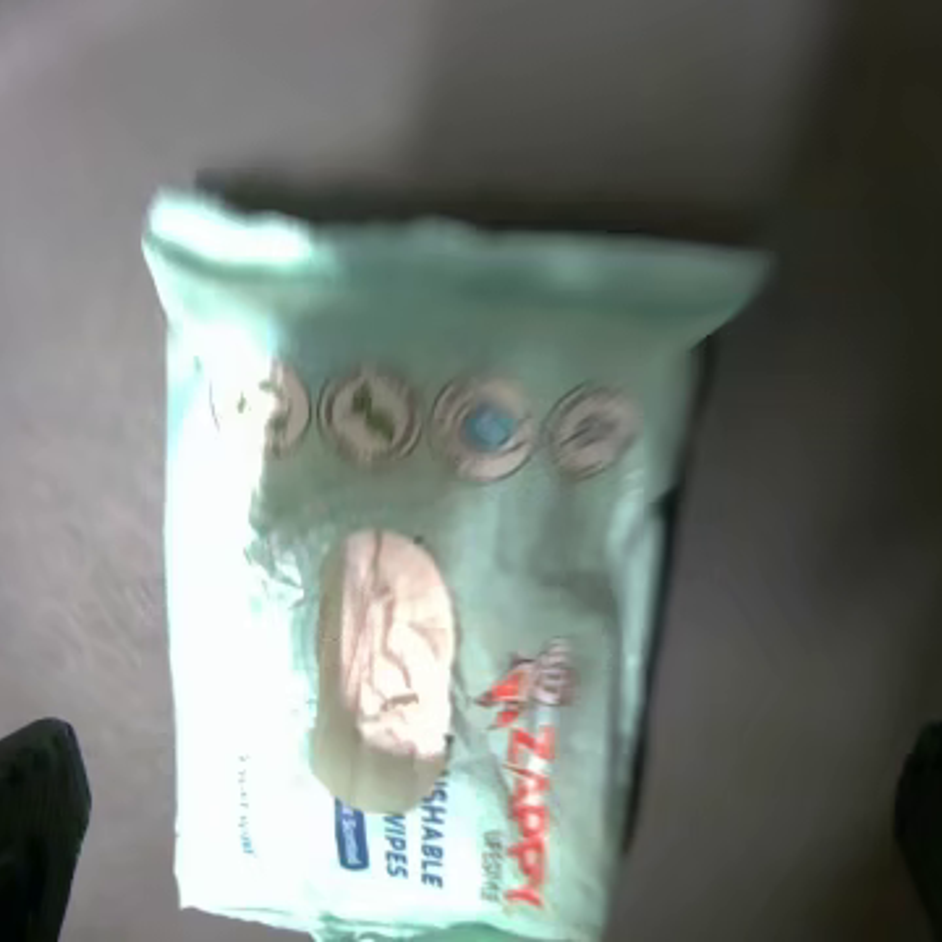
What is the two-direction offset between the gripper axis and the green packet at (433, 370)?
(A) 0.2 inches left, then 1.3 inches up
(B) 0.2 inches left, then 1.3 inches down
A
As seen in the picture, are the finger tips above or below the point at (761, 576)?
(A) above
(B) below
B
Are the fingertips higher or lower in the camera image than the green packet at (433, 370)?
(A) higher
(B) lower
B
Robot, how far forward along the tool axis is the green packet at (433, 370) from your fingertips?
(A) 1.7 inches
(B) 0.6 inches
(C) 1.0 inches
A
